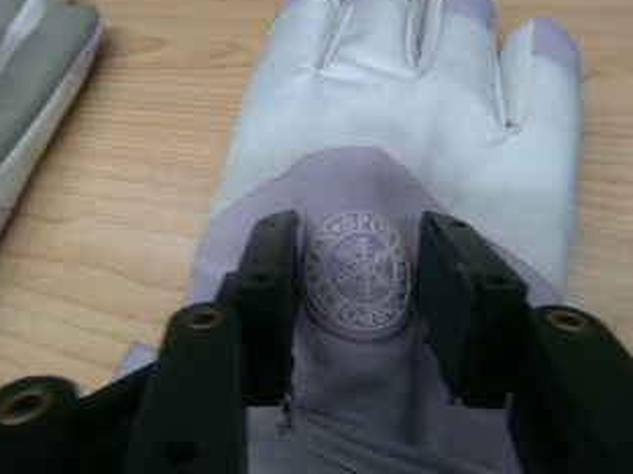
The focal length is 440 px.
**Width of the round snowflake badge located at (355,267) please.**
0.023 m.

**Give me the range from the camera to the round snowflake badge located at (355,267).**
0.096 m.

